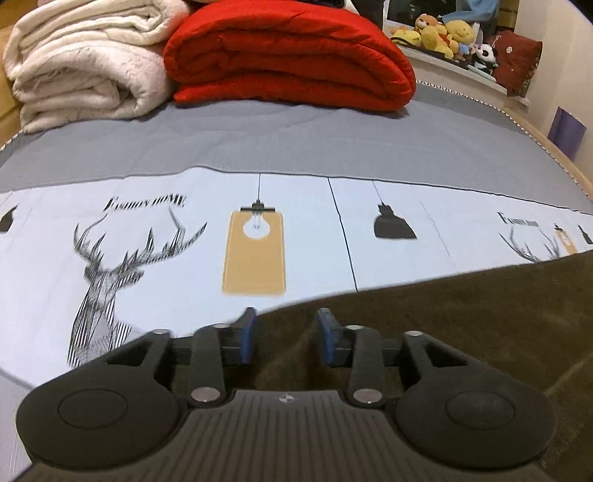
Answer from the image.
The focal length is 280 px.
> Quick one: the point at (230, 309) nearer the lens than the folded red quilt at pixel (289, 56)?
yes
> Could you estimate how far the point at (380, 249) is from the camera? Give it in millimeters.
302 millimeters.
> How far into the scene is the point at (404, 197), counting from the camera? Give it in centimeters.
About 38 centimeters.
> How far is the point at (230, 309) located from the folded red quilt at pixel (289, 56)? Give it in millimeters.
About 528 millimeters, straight-line.
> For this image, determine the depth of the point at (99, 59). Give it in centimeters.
That's 39 centimeters.
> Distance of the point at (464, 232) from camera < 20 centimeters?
no
